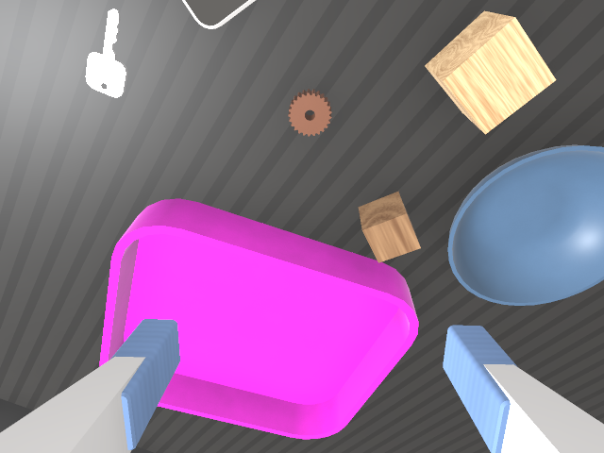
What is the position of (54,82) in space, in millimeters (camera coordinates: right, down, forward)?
(-167, -97, 255)

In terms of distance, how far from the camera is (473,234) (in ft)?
0.986

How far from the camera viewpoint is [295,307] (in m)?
0.358

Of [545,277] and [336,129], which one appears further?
[545,277]

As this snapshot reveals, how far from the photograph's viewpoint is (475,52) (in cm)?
19.7

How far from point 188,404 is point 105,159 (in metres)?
0.264

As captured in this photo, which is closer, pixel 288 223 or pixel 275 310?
pixel 288 223

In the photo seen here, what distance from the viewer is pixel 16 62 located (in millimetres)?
249

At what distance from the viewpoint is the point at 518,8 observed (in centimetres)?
22.2

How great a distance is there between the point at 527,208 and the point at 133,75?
298 millimetres

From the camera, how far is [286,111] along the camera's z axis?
0.260 m

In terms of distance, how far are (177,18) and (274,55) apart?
0.062 metres

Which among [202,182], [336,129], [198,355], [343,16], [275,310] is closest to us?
[343,16]

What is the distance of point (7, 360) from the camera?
0.424 meters

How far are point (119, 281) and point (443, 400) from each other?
369 millimetres

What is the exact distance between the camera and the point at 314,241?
1.041ft

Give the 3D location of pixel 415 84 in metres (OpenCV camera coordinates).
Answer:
(0.074, -0.093, 0.247)

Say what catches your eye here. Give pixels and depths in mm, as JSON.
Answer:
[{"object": "cube", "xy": [388, 227], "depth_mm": 270}, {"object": "tray", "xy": [259, 318], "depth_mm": 368}, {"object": "bowl", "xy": [533, 228], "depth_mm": 299}, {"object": "gear", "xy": [313, 105], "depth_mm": 246}, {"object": "block", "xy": [491, 70], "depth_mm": 202}, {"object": "key", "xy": [108, 62], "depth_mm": 244}]
